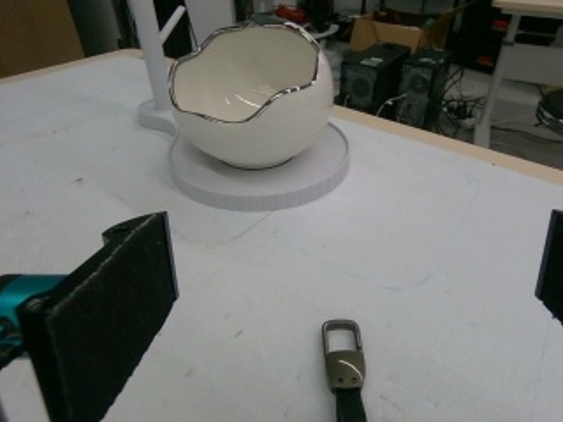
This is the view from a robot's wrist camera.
How far does the camera sit from the spot at column 474, row 280? Measure in meters. Return JSON.
Answer: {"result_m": 0.243}
distance from camera to the egg-shaped bowl? Measure in meters. Return JSON.
Answer: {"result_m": 0.366}
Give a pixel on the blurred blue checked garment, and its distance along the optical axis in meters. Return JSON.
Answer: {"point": null, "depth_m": null}
